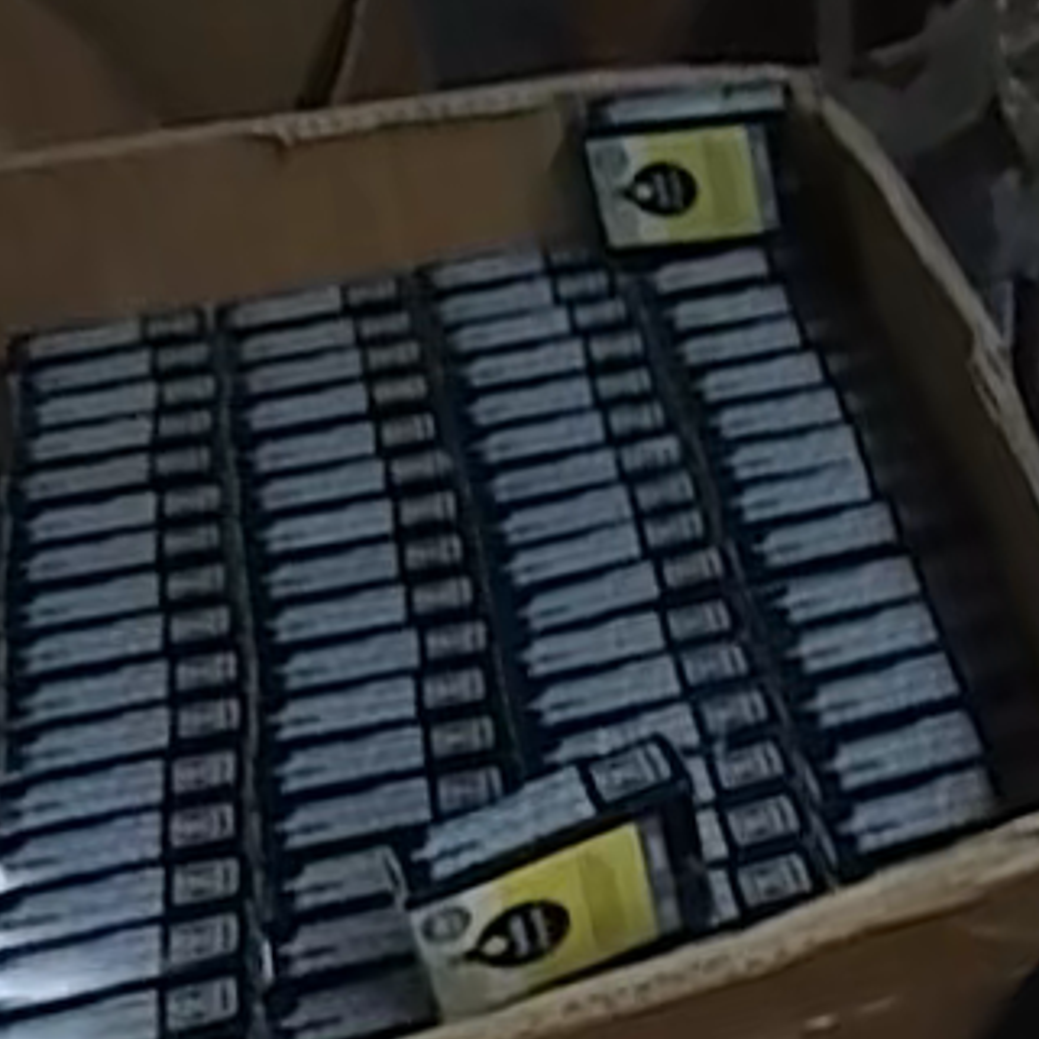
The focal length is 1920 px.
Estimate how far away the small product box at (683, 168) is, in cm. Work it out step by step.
Opposite edges: (586, 168), (773, 168)
Real span ≈ 6.6 cm
Span in the image = 773 − 586 = 187 px
Distance = focal length × real span / span in the image = 1920 × 6.6 / 187 = 67.8 cm
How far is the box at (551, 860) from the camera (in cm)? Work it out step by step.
Opposite edges: (408, 931), (697, 827)
Real span ≈ 7.4 cm
Span in the image = √((697 − 408)² + (931 − 827)²) = 307 px
Distance = focal length × real span / span in the image = 1920 × 7.4 / 307 = 46.3 cm
